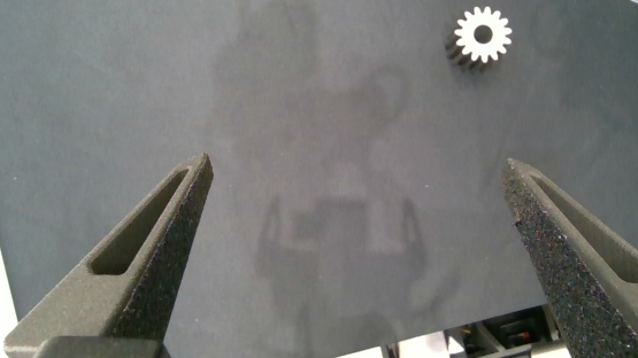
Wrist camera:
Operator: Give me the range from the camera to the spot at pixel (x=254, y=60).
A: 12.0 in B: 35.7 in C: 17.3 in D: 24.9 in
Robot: A
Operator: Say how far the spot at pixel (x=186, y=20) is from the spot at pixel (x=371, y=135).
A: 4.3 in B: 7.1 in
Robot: B
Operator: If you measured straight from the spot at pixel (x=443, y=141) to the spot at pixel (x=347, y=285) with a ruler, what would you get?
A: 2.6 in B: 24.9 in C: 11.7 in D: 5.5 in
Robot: D
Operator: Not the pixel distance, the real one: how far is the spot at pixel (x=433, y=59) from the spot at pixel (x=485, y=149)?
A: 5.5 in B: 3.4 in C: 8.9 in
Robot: B
